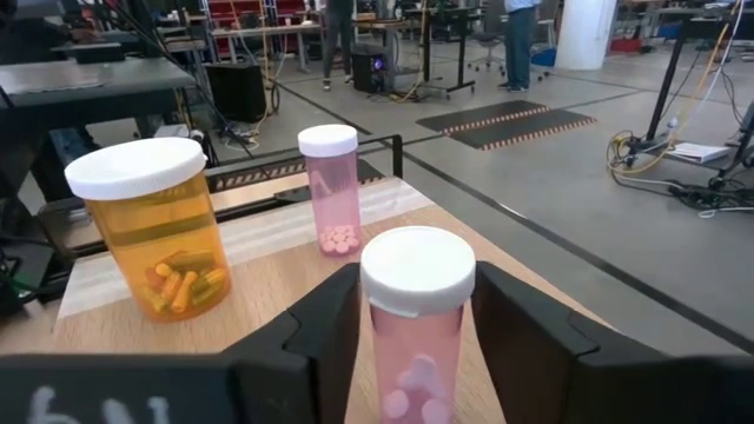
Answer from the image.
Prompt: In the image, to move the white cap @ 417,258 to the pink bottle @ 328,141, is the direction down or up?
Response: up

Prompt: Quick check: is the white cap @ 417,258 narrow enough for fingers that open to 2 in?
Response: yep

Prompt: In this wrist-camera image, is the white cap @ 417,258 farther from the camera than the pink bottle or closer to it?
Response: closer

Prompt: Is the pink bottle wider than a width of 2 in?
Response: nope

